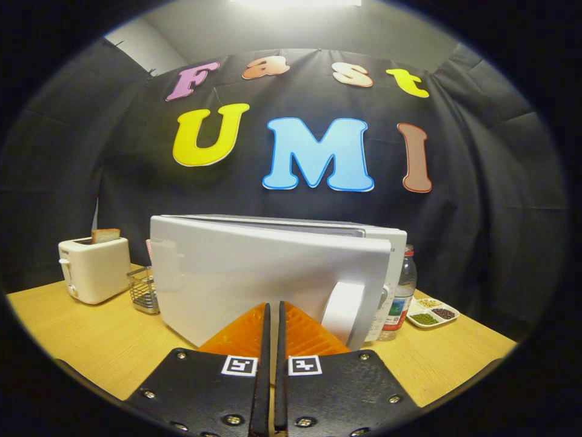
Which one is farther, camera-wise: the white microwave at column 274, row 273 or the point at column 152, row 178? The point at column 152, row 178 is further away.
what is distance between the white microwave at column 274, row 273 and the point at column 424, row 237 653 mm or so.
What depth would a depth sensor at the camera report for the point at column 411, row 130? Maybe 581 mm.
